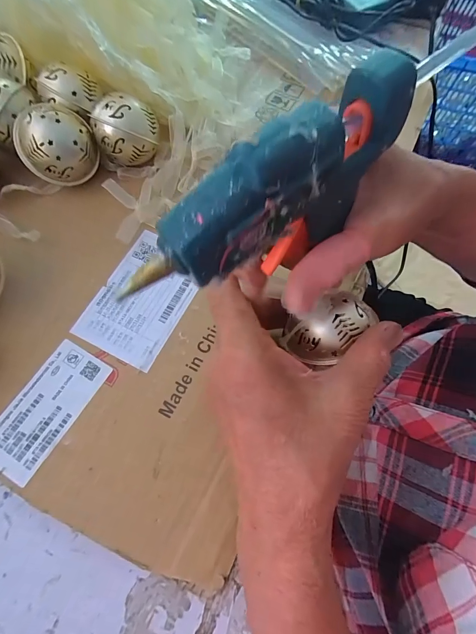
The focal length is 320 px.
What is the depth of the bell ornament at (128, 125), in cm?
27.2
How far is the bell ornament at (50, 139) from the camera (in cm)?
26.4
